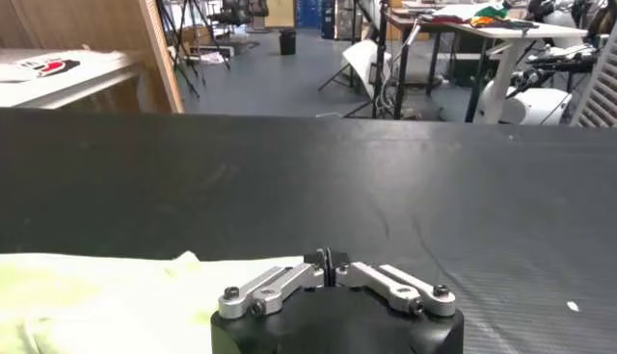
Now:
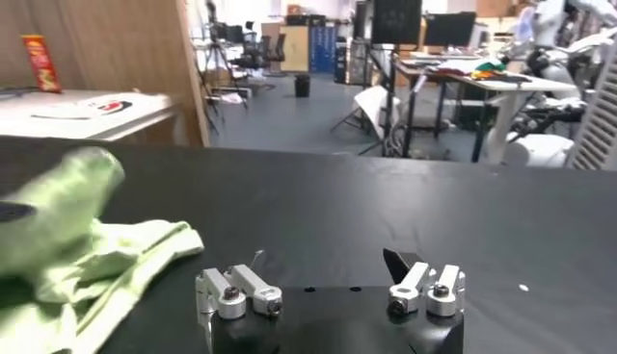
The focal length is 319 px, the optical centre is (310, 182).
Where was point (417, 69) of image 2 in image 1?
[411, 19]
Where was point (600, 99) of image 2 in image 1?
[615, 45]
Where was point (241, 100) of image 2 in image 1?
[223, 60]
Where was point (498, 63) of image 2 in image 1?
[501, 7]
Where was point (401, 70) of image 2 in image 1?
[393, 20]
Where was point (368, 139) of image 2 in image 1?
[358, 97]
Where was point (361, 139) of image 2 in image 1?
[350, 99]
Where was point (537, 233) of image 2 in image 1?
[574, 216]
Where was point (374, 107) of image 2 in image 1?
[364, 63]
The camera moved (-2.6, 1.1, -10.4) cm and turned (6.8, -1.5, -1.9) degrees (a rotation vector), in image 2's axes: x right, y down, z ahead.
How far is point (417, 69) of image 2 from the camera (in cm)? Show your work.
Match in image 1: (411, 19)
Lens distortion: small
Corrected for the turn = (411, 19) rotated by (-6.8, 1.5, 1.9) degrees = (419, 66)
Parallax in y = 66 - 69 = -3 px, too small to triangulate
Depth ~ 211.6 cm
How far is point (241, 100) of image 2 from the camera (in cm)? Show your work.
Match in image 1: (223, 60)
Lens distortion: small
Corrected for the turn = (223, 60) rotated by (-6.8, 1.5, 1.9) degrees = (238, 100)
Parallax in x = 238 - 241 = -3 px, too small to triangulate
Depth ~ 473.9 cm
